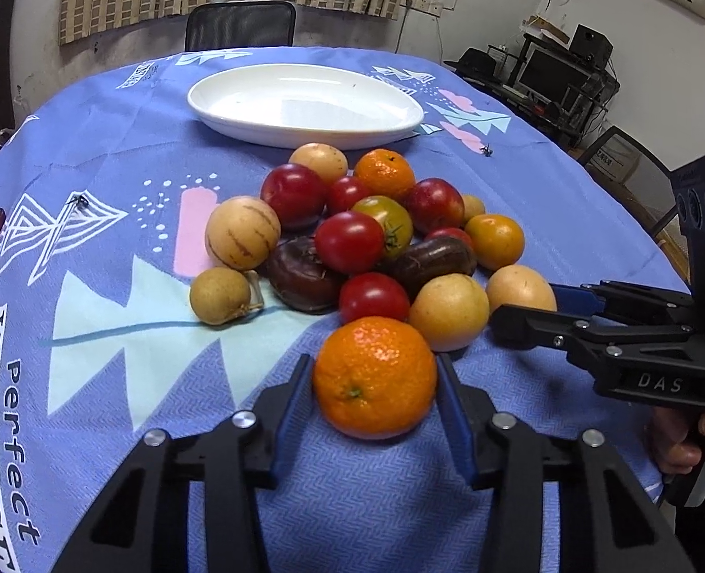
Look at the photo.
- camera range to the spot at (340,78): 36.5 cm
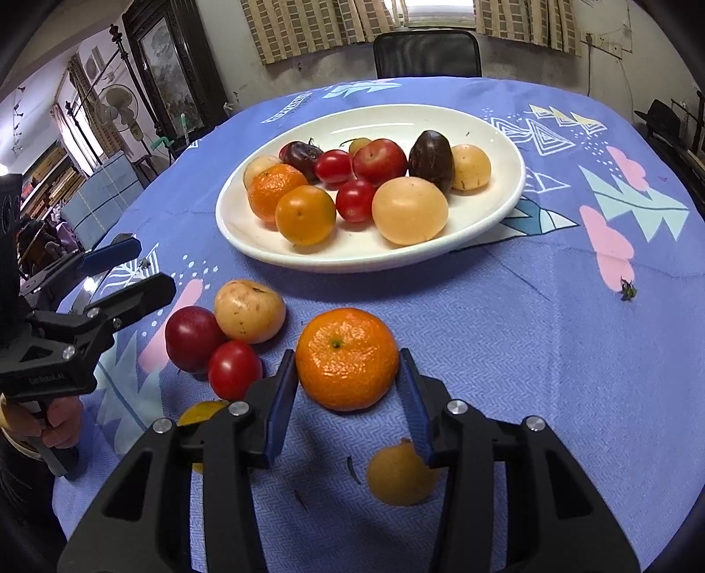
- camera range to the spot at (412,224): 14.3 cm
